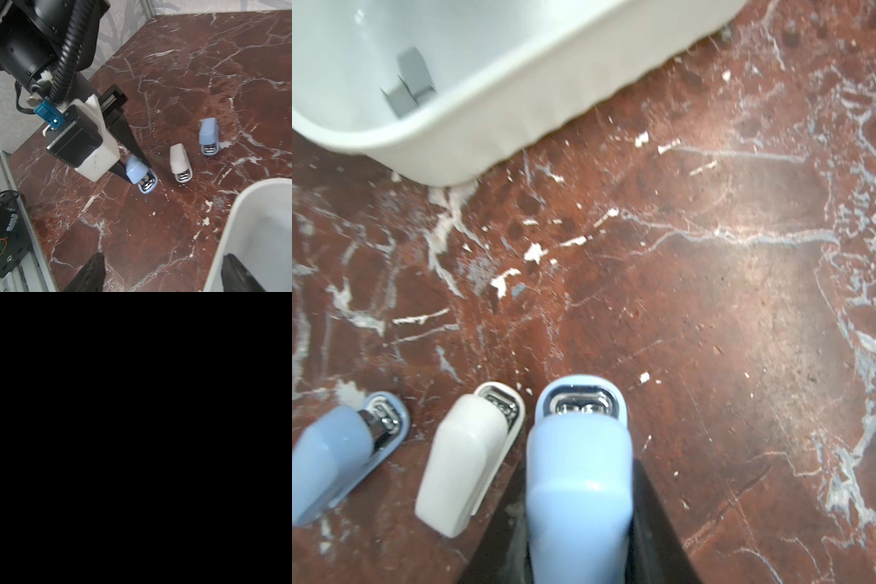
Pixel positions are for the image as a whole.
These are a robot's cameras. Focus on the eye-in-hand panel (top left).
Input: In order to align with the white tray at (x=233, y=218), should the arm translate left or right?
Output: I'd say right.
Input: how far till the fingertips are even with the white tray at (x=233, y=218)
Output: 0.081 metres more.
